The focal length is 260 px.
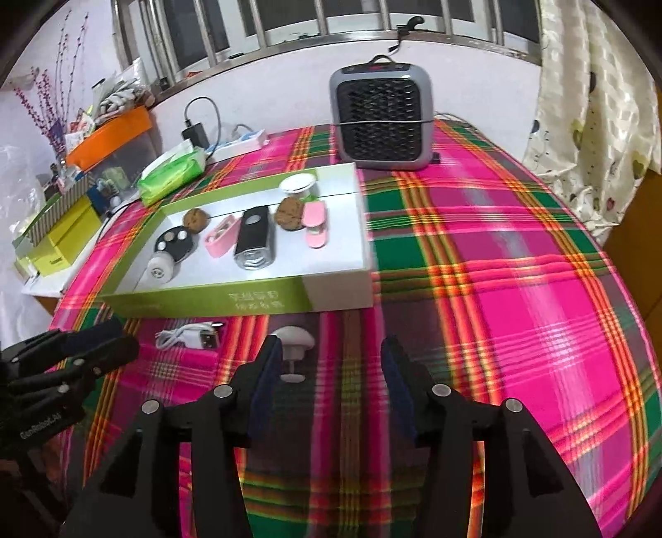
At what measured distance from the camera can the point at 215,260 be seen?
0.716ft

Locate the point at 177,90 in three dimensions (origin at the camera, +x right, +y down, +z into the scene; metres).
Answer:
(-0.400, -0.495, 0.442)

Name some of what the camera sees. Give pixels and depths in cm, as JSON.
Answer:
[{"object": "white hook", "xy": [295, 346], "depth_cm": 13.3}]

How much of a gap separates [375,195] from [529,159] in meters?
0.58

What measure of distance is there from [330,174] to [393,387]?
208mm

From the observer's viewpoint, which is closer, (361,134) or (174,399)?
(174,399)

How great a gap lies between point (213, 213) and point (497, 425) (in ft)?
1.01

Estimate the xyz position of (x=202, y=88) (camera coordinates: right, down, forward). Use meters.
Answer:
(-0.316, -0.472, 0.446)

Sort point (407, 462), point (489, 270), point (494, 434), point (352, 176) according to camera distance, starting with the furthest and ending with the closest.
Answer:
1. point (352, 176)
2. point (489, 270)
3. point (407, 462)
4. point (494, 434)

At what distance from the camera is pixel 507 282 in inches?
5.98

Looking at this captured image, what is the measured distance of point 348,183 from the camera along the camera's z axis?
24.5 cm

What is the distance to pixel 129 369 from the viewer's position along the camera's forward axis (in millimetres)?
151

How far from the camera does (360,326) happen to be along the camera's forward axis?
0.15 metres

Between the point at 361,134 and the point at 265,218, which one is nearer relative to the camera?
the point at 265,218

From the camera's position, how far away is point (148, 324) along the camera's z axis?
181mm

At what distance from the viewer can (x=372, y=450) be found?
0.338ft

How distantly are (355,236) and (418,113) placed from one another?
0.16 metres

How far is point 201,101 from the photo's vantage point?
47.1 centimetres
